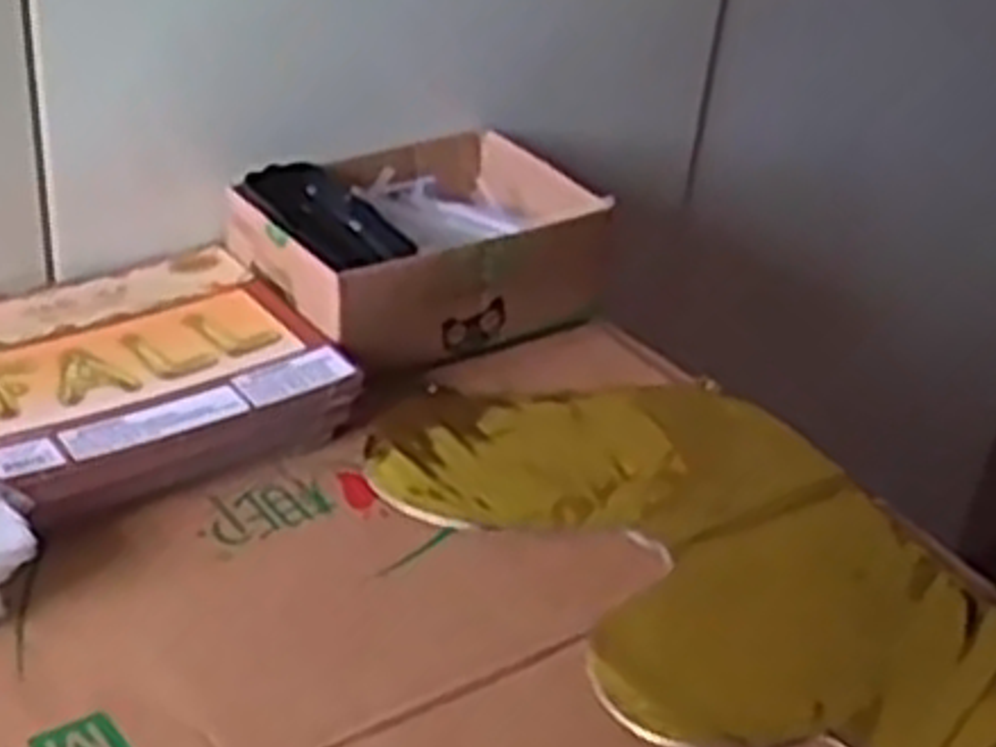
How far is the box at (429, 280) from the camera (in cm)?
85.2
